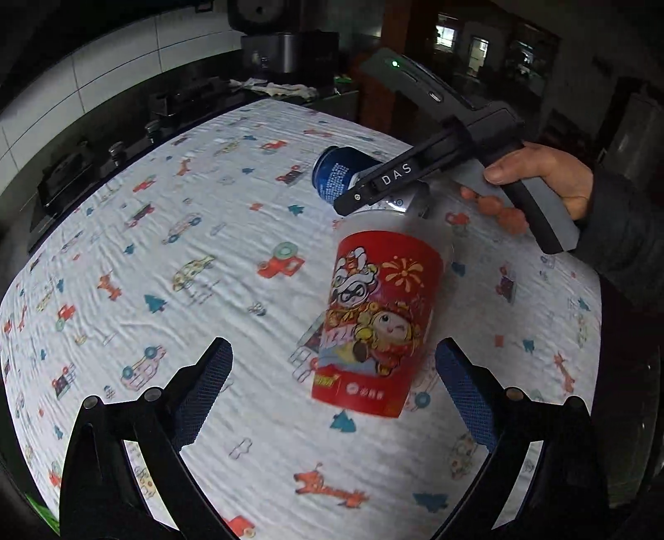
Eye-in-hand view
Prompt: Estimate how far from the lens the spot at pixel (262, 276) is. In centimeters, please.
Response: 22.0 cm.

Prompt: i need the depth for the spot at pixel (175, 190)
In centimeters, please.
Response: 28.9 cm.

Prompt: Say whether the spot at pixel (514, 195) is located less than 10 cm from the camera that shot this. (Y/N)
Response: N.

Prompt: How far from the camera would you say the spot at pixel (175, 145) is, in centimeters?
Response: 37.1 cm.

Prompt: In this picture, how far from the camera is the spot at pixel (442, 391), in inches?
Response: 6.7 in.

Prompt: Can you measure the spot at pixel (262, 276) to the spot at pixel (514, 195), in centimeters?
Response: 22.0 cm.

